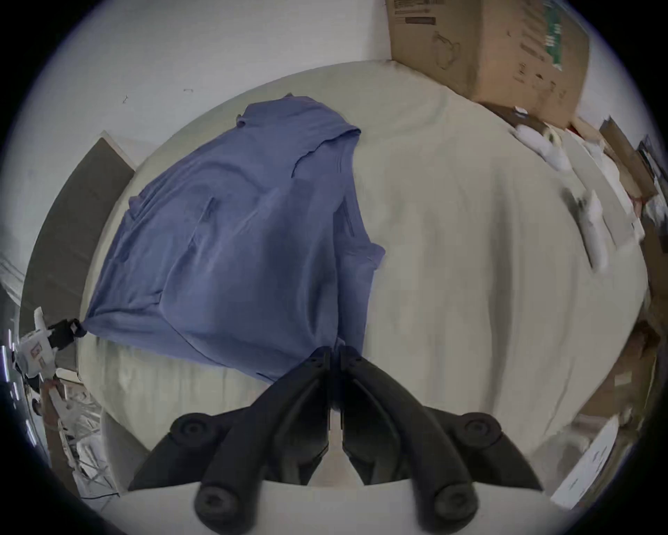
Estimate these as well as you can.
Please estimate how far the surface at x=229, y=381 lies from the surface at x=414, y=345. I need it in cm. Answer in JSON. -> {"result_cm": 15.9}
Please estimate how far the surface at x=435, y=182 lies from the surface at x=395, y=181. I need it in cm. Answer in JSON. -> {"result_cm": 4.6}
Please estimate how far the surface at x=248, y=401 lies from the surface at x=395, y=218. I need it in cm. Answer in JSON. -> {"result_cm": 20.9}
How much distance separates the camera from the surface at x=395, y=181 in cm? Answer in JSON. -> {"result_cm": 19.2}
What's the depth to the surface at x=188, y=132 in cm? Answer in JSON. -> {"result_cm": 51.4}
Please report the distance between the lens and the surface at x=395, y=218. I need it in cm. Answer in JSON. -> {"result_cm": 17.4}
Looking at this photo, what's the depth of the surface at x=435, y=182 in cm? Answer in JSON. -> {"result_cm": 18.4}
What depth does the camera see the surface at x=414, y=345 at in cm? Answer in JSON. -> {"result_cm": 13.0}
